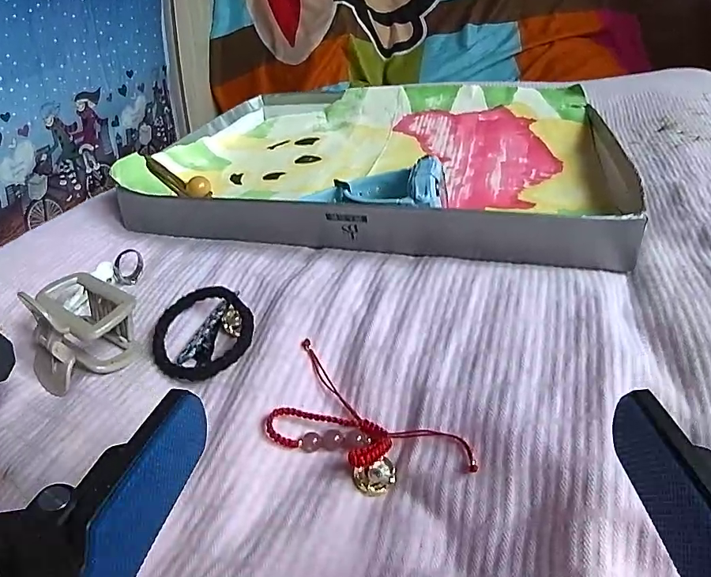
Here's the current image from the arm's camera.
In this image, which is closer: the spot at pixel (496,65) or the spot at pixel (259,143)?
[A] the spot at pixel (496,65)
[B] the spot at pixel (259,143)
[B] the spot at pixel (259,143)
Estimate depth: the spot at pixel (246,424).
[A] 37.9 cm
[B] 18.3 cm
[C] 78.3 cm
[B] 18.3 cm
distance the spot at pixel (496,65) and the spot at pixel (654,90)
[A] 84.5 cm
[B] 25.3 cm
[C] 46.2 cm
[A] 84.5 cm
